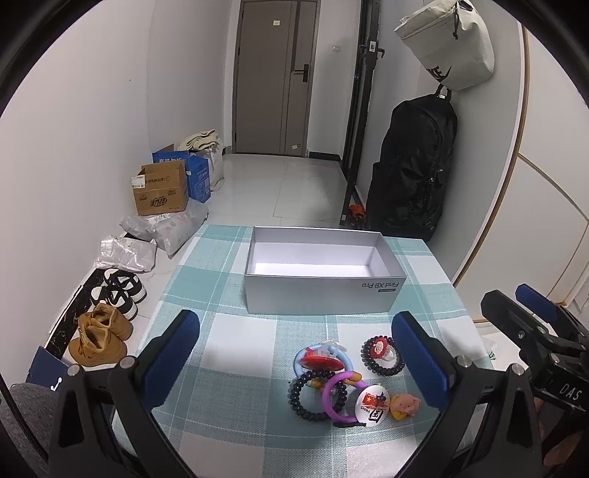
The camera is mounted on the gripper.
farther from camera (the spot at 116,335 vs the spot at 314,120): The spot at 314,120
camera depth of the spot at 343,153: 7.4 ft
the spot at 294,149 range from camera: 7.7 ft
camera-nearest of the spot at 327,125 and the spot at 356,202: The spot at 356,202
depth to the spot at 383,330: 0.8 ft
